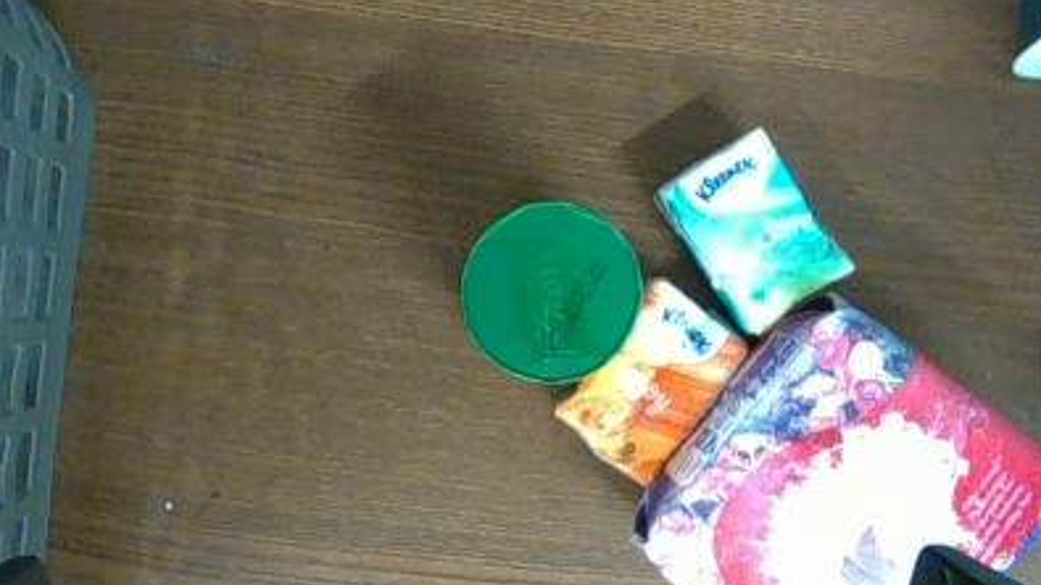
(1) Suppose the teal packet near (739, 214) leans over sideways onto the green lid. Which side of the teal packet near (739, 214) should be propped, left or right, camera's view?
Solution: left
(2) To hold on to the teal packet near (739, 214) for as long as possible while panning, which way should the camera go, left or right?
Solution: right
